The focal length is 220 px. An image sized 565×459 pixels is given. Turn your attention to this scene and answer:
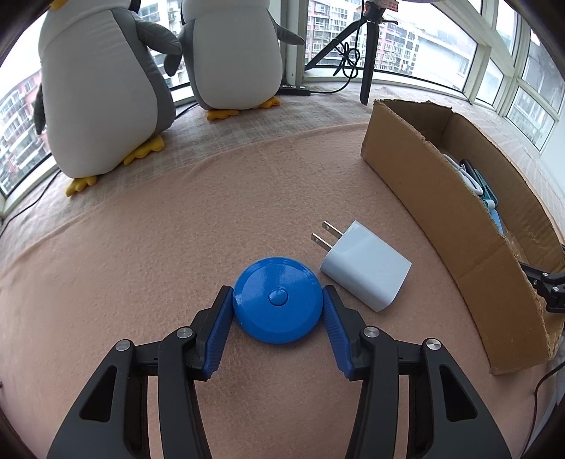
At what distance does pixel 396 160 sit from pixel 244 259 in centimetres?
14.0

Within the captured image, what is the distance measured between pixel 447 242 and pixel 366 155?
4.30 inches

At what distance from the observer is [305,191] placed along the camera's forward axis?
168 mm

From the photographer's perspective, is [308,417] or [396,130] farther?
[396,130]

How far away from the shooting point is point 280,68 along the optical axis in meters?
0.222

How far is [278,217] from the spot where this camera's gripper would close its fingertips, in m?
0.052

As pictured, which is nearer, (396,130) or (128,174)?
(396,130)

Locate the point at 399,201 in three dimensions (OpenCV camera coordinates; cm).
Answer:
(10.5, -2.8, 16.5)

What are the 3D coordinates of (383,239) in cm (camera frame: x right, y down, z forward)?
(7.7, 0.3, 14.5)

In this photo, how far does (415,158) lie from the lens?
0.128 meters

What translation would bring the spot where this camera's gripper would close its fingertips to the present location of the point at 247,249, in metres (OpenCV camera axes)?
(-0.020, -0.025, 0.010)

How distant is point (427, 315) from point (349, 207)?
0.325 feet

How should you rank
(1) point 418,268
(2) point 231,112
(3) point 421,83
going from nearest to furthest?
(1) point 418,268 < (2) point 231,112 < (3) point 421,83

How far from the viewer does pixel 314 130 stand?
0.706ft

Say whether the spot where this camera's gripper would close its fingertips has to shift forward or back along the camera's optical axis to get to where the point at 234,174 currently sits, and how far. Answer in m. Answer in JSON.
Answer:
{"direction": "forward", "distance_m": 0.048}

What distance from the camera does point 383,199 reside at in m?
0.166

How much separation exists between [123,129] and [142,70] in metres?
0.068

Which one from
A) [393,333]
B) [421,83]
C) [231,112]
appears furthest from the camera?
[421,83]

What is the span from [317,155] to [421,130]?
0.440ft

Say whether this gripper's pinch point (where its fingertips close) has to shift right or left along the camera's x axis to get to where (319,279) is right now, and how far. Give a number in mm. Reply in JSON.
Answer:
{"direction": "right", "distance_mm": 25}

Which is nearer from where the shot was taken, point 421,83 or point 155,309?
point 155,309

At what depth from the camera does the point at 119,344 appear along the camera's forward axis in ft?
0.199

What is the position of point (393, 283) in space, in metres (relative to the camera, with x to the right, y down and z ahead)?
(0.058, 0.025, 0.097)

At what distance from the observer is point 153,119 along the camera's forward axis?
0.189 meters

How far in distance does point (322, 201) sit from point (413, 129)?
0.297ft

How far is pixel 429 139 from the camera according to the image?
20.4 centimetres

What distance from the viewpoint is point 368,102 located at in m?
0.293
